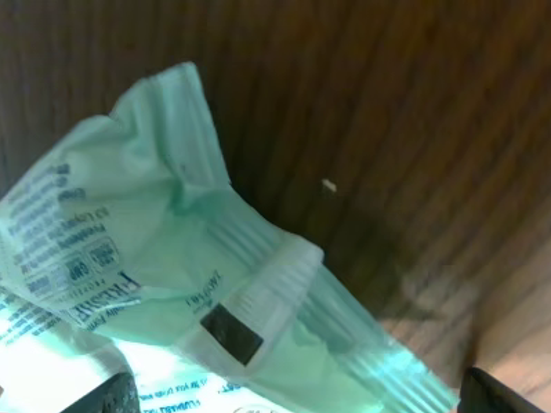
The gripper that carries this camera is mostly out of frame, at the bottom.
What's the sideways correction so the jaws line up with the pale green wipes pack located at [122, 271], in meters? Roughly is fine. Maybe 0.03 meters left.
